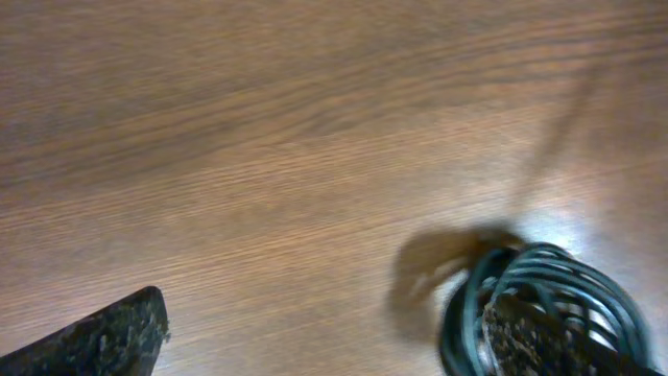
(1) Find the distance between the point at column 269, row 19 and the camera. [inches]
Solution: 8.0
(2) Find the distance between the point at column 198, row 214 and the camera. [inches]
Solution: 7.8
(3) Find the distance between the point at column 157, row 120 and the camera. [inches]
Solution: 7.7
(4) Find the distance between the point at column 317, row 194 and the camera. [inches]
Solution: 8.1
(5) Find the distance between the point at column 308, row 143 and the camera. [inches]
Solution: 8.1
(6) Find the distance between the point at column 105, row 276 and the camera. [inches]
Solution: 7.6
